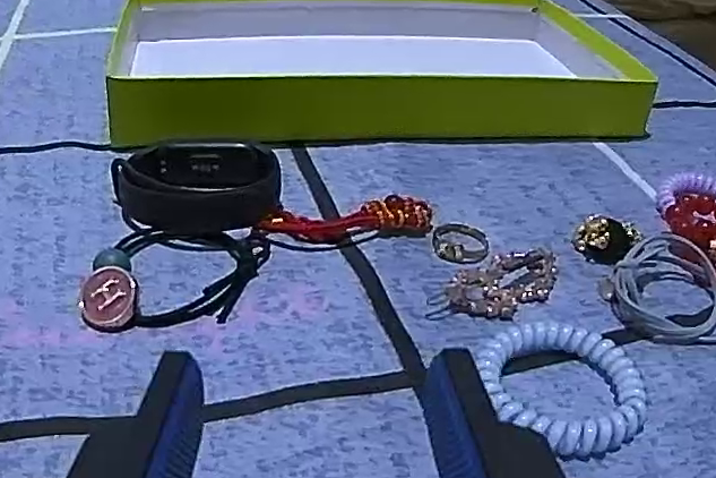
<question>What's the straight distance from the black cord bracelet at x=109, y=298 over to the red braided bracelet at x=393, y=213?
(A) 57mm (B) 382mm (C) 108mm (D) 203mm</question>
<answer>(C) 108mm</answer>
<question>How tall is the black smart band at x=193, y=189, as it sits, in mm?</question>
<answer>16mm</answer>
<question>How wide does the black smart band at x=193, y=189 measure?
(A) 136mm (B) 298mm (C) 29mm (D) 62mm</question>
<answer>(D) 62mm</answer>
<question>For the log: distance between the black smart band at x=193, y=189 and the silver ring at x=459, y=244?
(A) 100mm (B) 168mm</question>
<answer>(A) 100mm</answer>
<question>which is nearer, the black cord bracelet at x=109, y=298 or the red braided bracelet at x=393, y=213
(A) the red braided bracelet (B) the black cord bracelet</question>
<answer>(B) the black cord bracelet</answer>
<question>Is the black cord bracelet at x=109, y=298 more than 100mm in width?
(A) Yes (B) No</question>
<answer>(B) No</answer>
